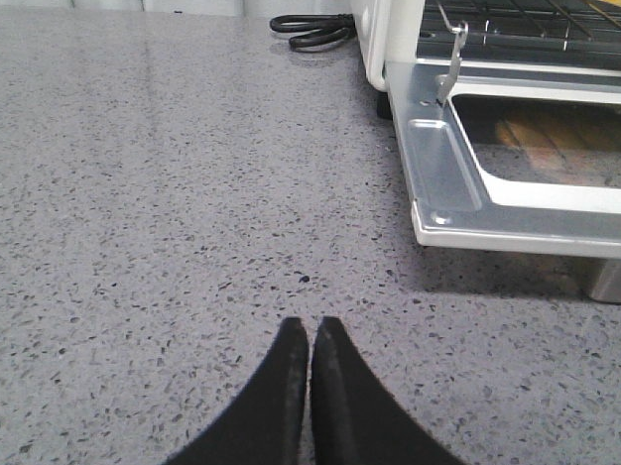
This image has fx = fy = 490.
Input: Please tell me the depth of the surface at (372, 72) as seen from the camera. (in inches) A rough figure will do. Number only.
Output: 12
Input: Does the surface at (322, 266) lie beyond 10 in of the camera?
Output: no
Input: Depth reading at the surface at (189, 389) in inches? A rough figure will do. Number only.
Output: 6
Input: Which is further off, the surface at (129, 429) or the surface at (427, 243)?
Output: surface at (427, 243)
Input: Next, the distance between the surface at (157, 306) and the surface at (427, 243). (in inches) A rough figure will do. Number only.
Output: 4
